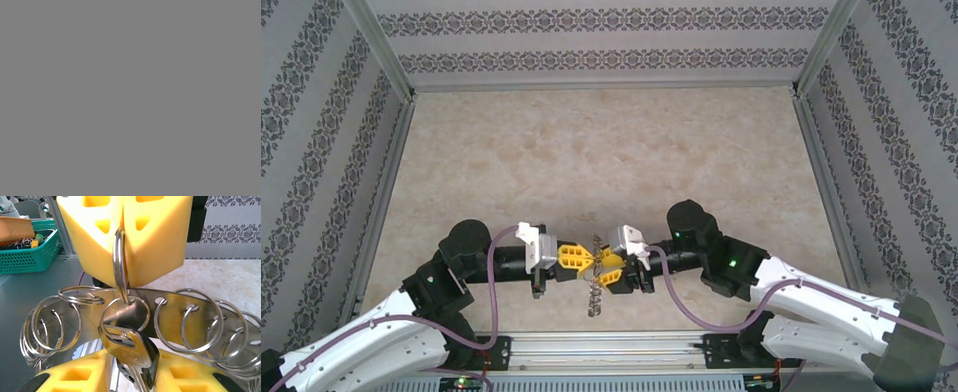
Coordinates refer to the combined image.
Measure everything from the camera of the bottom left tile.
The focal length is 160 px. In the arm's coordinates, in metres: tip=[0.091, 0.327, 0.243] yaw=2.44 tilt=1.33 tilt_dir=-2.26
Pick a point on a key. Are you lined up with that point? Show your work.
Key: at (134, 353)
Going straight down, the gripper lands at: (131, 356)
Offset right in the image ≈ 0.003 m
Offset up in the image ≈ -0.012 m
Image right, in the arm's axes = (cos(yaw), sin(yaw)) = (cos(2.44), sin(2.44)) = (-0.764, 0.645)
Image up, in the arm's axes = (-sin(yaw), cos(yaw)) = (-0.645, -0.764)
Move = offset right × image right + offset up × image up = 0.003 × (-0.764, 0.645) + (-0.012) × (-0.645, -0.764) = (0.005, 0.011) m
Target = tip + move = (0.091, 0.327) + (0.005, 0.011) = (0.096, 0.338) m
Distance to move = √(0.005² + 0.011²) = 0.012 m
Lined up (within 0.02 m)? 0.012 < 0.02, so yes
